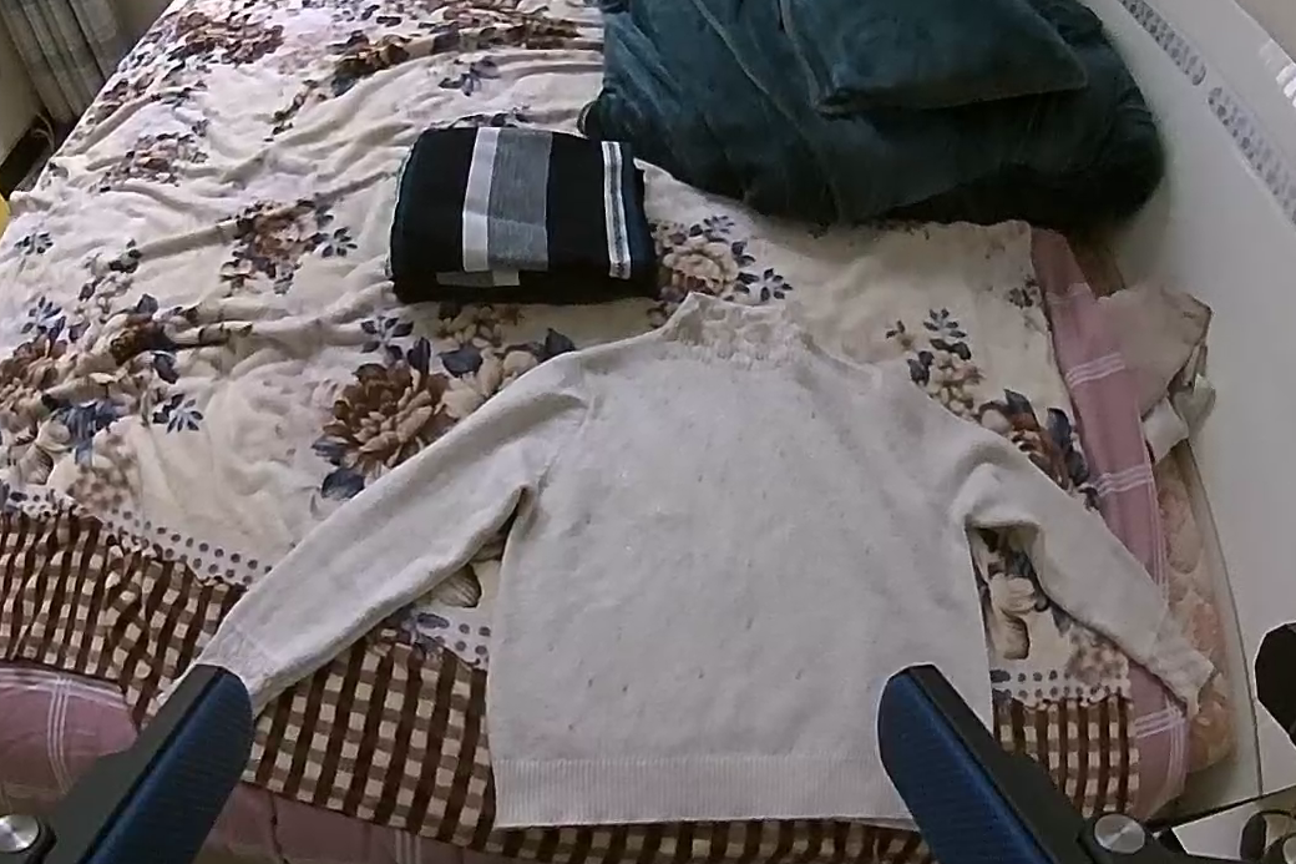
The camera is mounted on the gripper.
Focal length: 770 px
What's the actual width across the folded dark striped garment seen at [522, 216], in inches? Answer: 11.9 inches
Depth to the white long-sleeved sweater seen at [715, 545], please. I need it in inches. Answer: 27.9 inches
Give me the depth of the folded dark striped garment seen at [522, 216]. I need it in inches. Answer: 34.0 inches
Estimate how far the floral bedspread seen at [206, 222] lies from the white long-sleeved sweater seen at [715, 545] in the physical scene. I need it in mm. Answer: 848 millimetres
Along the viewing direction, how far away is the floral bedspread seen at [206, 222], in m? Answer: 1.009 metres
